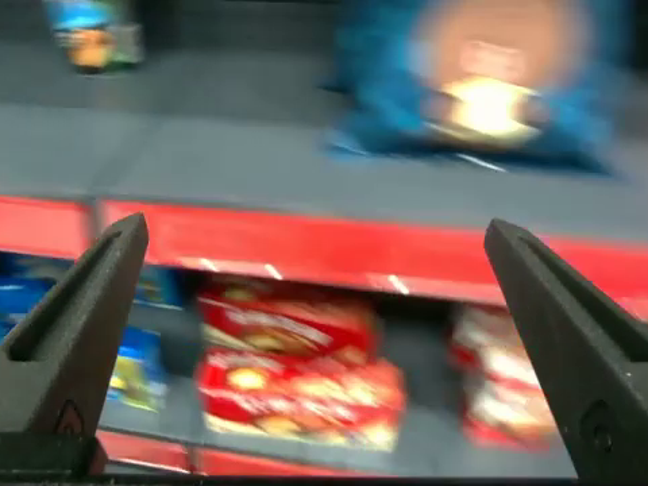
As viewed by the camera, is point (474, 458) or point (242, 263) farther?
point (474, 458)

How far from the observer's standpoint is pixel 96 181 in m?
0.309

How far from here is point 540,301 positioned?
0.102 meters

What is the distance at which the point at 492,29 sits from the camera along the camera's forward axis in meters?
0.286

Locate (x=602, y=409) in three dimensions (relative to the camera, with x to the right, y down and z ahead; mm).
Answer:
(49, 29, 82)

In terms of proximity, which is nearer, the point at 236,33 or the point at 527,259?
the point at 527,259

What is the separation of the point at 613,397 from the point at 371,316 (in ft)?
1.757

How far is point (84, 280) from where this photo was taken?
9.0cm

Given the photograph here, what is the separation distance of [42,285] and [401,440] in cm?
54.6

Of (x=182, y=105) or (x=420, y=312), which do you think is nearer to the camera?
(x=182, y=105)

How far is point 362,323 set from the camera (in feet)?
1.930

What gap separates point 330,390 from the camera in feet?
1.753

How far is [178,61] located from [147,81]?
2.30 inches

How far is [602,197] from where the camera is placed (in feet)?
1.075

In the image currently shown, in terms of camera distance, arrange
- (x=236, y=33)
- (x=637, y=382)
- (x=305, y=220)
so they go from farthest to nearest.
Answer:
(x=236, y=33) > (x=305, y=220) > (x=637, y=382)

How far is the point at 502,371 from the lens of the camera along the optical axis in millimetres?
553

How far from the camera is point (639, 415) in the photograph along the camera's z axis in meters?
0.073

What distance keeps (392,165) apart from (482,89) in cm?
8.0

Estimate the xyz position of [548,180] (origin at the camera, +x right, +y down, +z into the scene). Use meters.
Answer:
(0.165, -0.046, 0.341)

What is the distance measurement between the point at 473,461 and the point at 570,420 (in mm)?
595

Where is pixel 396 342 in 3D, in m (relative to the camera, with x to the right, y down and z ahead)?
(0.115, 0.160, 0.726)

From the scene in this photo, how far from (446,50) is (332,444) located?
51.4cm

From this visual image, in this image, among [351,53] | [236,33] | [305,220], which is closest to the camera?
[305,220]
